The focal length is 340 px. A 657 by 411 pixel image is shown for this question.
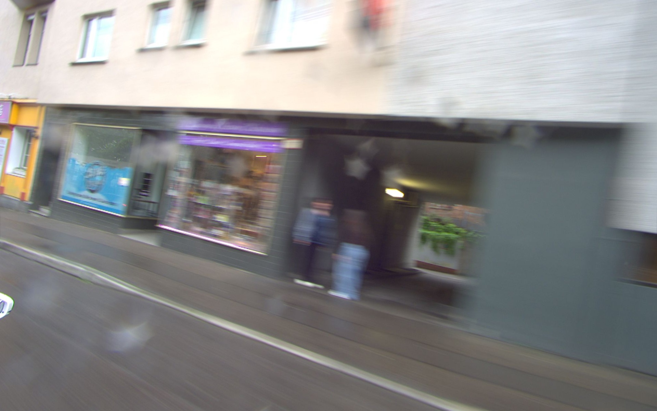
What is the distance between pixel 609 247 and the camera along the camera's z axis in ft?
14.8

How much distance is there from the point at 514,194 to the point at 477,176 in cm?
408

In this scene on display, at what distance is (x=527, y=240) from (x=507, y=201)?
2.01 feet

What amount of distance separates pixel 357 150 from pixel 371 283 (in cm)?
346

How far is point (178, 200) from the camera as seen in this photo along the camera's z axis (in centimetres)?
832

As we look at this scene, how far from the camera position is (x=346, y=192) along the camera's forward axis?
9.16m

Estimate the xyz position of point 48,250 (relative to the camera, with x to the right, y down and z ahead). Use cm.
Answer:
(-560, 68, 671)

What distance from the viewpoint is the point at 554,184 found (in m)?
4.86

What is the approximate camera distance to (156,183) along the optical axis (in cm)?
1223

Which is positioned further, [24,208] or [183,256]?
[24,208]

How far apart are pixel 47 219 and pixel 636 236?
47.5ft

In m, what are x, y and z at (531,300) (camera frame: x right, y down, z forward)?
(2.89, 1.19, 4.85)

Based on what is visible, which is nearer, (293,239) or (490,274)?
(490,274)

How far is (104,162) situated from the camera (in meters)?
11.8

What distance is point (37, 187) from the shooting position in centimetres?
1134

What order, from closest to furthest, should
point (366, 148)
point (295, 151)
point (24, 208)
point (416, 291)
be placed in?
point (295, 151) → point (366, 148) → point (416, 291) → point (24, 208)

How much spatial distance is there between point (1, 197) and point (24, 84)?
405 centimetres

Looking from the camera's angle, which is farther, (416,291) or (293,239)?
(416,291)

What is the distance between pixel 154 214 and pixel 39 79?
22.5ft

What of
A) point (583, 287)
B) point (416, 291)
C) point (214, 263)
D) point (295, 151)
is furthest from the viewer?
point (416, 291)

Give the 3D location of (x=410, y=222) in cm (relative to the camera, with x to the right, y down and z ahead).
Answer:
(385, 34, 1619)

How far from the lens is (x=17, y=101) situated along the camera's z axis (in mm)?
12394

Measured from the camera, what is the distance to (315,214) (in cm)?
685
